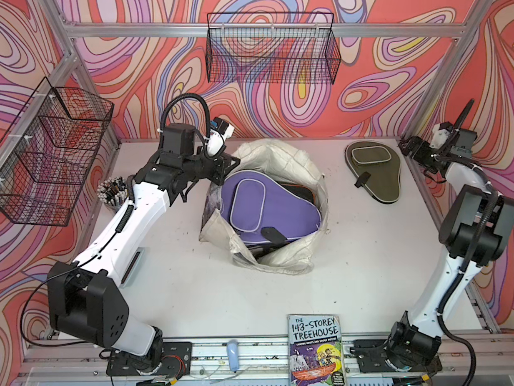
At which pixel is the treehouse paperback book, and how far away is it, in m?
(319, 336), 0.758 m
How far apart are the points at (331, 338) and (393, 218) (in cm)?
45.4
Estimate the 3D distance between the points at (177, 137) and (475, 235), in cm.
56.1
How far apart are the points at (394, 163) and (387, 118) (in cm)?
19.2
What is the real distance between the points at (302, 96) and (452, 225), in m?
0.683
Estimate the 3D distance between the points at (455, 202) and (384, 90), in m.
0.612
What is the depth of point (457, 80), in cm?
98.0
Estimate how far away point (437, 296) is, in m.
0.621
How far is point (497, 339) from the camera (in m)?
0.786
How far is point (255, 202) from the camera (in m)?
0.811
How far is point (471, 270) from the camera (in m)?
0.587
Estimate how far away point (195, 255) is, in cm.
91.5
